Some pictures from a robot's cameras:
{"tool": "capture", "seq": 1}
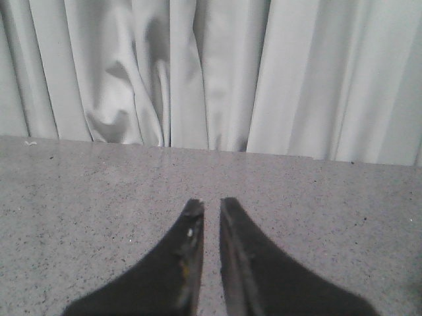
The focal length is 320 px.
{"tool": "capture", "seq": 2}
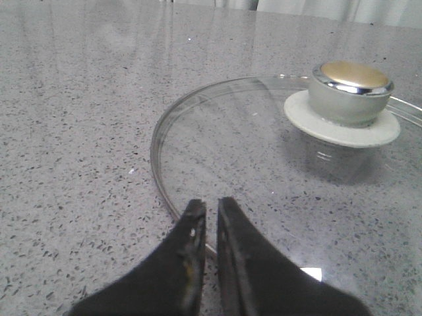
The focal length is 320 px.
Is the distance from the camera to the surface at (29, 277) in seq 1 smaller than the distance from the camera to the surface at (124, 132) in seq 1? yes
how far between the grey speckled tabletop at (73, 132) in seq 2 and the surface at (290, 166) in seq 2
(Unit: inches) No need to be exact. 6 in
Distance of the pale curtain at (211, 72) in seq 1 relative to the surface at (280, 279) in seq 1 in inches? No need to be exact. 23 in
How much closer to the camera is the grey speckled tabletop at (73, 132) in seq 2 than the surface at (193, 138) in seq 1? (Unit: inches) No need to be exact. 17 in
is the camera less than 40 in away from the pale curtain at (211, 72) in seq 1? yes
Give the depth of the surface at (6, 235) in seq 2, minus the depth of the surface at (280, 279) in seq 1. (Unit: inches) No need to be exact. 4 in
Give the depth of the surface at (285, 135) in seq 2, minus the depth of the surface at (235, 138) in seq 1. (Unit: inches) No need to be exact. -16 in
